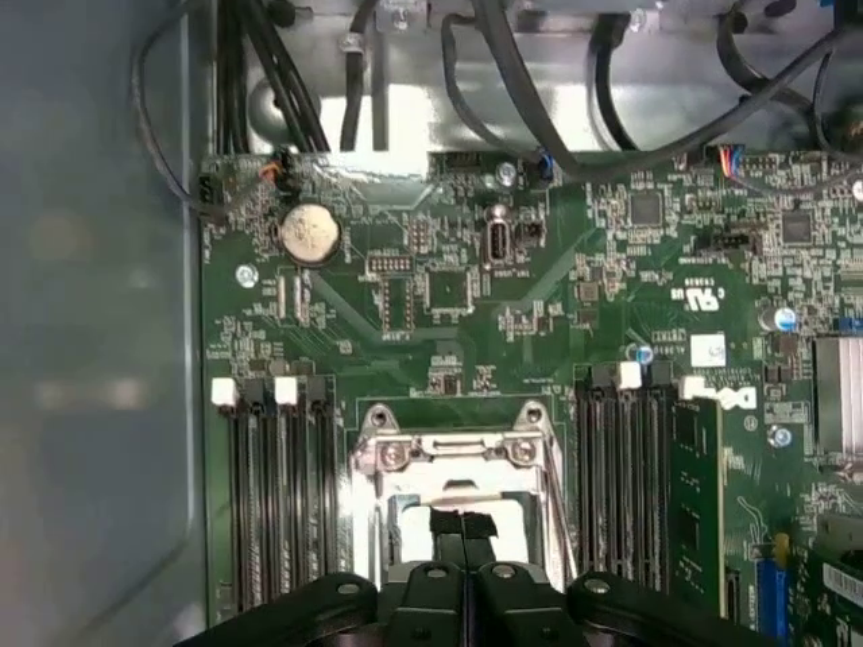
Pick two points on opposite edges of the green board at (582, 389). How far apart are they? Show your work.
Real size ≈ 22.6 cm
Endpoints: (205, 379), (812, 396)
Apparent size = √((812 − 205)² + (396 − 379)²) = 607 px
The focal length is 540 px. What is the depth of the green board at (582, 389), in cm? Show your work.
Depth = focal length × real size / apparent size = 540 × 22.6 / 607 = 20.1 cm
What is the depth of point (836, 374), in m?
0.190
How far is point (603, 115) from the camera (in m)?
0.206
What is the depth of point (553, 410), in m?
0.197
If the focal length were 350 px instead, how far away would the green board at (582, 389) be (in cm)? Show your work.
Depth = focal length × real size / apparent size = 350 × 22.6 / 607 = 13.0 cm
